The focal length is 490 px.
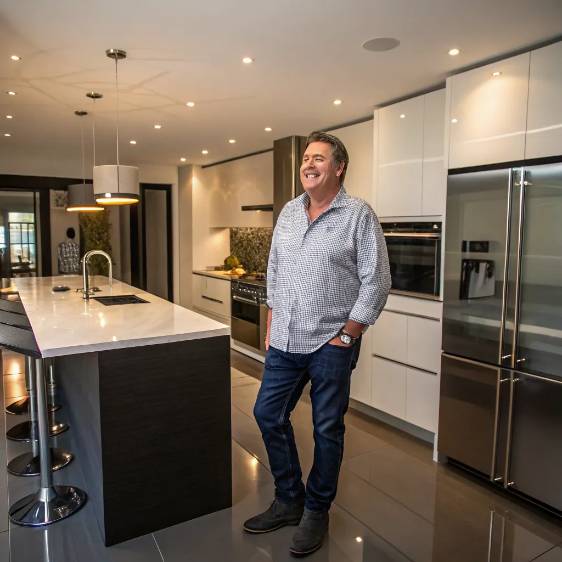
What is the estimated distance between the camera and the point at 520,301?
2506 millimetres

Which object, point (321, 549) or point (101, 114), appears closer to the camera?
point (321, 549)

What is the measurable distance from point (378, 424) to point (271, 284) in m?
1.80

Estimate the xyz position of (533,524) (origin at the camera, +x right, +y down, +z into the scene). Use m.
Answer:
(1.21, 1.17, 2.32)

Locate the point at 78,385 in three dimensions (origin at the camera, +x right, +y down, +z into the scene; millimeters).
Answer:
(-1176, 608, 2824)

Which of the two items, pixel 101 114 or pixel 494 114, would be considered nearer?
pixel 494 114

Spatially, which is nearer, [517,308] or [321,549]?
[321,549]

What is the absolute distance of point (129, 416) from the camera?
6.73ft

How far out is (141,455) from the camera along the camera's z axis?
209cm

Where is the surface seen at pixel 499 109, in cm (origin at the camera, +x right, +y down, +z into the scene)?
(116, -91, 259)

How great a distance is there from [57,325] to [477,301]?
2216mm

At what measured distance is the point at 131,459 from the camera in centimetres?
207

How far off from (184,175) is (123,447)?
18.4ft

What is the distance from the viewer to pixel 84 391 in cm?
254

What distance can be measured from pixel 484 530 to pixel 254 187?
4.38 metres

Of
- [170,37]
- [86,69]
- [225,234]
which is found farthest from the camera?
[225,234]

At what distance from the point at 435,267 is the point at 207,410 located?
1.72 m

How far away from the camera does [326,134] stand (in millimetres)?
2039

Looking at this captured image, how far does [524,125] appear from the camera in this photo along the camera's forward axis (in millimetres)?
2479

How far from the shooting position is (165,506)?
7.13 feet

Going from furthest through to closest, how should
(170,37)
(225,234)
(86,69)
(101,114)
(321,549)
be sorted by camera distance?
1. (225,234)
2. (101,114)
3. (86,69)
4. (170,37)
5. (321,549)

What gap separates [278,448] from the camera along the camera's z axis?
2.13 meters

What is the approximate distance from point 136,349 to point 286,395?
67 cm
